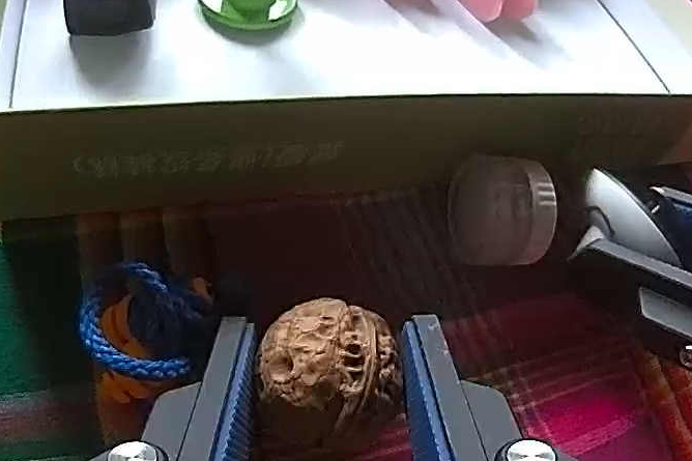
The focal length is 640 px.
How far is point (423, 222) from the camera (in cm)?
16.6
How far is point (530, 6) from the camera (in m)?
0.230
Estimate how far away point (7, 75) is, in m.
0.153
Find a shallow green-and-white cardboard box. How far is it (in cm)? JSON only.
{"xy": [371, 92], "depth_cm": 13.6}
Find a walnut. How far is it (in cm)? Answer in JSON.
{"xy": [330, 382], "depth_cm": 10.5}
